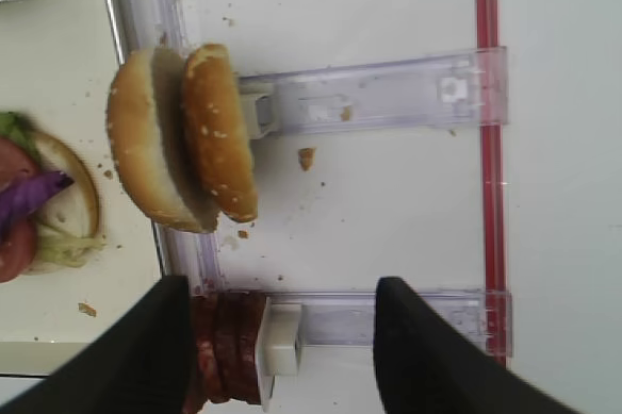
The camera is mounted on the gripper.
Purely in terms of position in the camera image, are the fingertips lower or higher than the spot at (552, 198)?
The fingertips are lower in the camera image.
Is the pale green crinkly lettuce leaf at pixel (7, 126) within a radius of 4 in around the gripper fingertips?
no
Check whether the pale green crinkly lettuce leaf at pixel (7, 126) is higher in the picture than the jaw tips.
Yes.
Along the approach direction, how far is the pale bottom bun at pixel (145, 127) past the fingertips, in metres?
Looks like 0.099 m.
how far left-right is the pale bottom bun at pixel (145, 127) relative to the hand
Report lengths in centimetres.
5.4 cm to the left.
